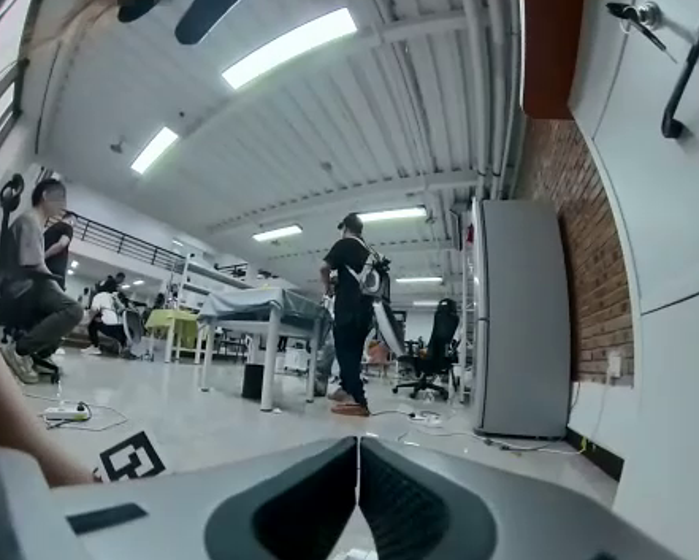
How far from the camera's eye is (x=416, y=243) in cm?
474.0

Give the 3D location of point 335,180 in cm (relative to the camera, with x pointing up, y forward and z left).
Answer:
(152.4, 358.6, 22.1)

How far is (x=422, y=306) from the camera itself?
14.739ft

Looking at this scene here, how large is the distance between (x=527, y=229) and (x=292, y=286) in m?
4.810

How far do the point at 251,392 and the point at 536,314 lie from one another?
2019 mm

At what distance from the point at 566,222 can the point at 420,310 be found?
341.6 cm

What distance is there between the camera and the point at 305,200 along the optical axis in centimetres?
403.9

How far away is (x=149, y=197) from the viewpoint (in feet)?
12.938

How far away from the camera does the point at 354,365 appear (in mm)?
1592

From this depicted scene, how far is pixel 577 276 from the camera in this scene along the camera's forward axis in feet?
3.491

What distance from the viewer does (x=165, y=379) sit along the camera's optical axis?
1730 millimetres

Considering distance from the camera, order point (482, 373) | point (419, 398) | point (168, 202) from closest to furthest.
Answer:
point (482, 373), point (419, 398), point (168, 202)

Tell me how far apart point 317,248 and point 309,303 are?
3706 mm

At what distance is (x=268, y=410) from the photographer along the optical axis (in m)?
1.320

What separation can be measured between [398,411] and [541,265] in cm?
143.0

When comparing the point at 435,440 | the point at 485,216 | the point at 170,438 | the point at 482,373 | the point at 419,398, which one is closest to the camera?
the point at 170,438

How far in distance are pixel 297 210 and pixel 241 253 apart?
2.083 m

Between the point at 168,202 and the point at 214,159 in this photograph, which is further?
the point at 168,202

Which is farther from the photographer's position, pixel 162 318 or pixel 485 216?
pixel 162 318

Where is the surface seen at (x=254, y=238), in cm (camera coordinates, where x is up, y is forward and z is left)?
(88.8, 484.7, 196.8)

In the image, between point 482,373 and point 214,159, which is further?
point 214,159

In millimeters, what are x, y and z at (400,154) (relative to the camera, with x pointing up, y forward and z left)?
(1643, 2968, -638)

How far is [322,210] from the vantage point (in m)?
4.202
